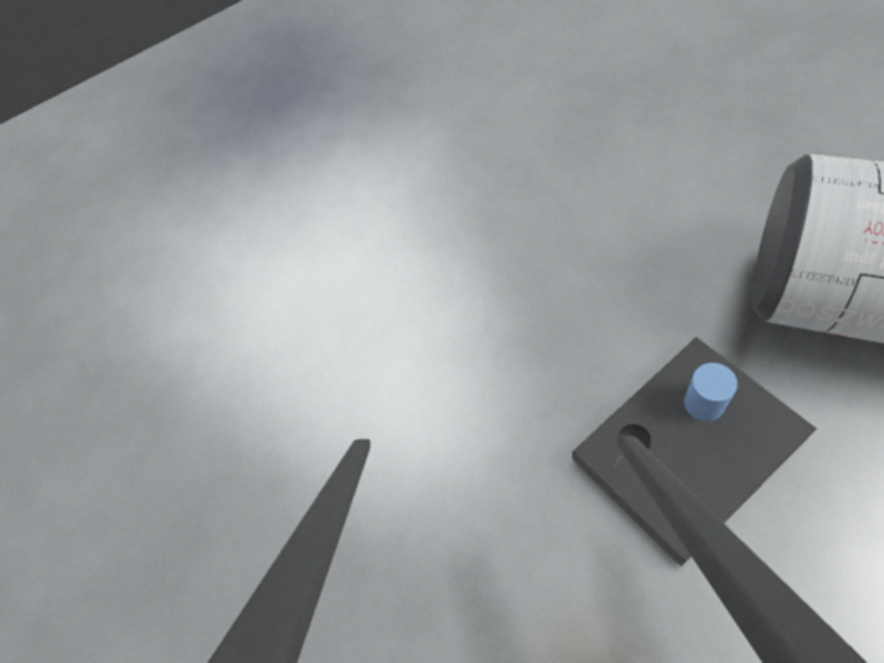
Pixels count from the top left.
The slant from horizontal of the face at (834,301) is 73 deg.
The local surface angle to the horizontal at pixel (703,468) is 0 deg.
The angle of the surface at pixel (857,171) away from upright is 72 deg.
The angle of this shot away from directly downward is 30 deg.
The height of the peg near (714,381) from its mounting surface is 2.1 cm.
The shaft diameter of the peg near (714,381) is 1.5 cm.
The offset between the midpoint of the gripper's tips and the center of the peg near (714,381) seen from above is 8.4 cm.
